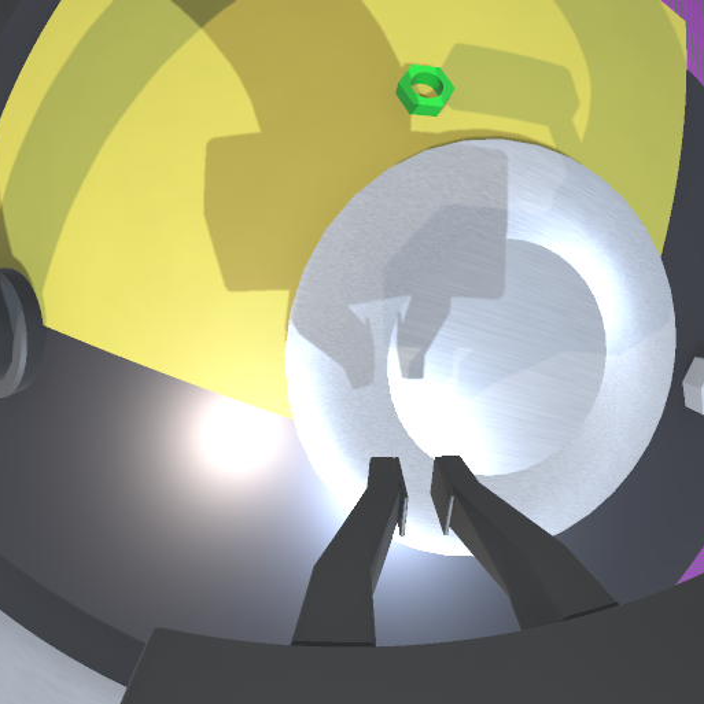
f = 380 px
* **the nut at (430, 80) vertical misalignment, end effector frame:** up: 187 mm
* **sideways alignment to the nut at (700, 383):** right: 220 mm
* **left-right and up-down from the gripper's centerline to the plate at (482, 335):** right: 44 mm, up: 46 mm
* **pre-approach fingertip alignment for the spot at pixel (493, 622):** right: 92 mm, down: 187 mm
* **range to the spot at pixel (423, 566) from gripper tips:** 127 mm
